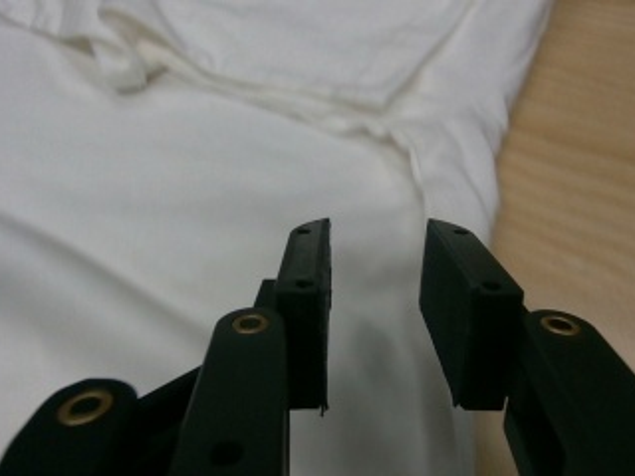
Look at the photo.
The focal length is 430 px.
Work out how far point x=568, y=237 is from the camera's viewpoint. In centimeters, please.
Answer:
13.9 centimeters from the camera.
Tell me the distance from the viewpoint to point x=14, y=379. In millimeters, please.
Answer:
The camera is 127 millimeters from point x=14, y=379.
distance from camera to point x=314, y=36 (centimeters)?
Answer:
Maybe 19.4 centimeters.
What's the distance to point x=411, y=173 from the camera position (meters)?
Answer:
I'd estimate 0.154 meters.
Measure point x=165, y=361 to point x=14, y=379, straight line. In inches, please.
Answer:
Somewhere around 1.7 inches.
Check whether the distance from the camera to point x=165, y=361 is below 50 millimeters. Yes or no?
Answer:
no
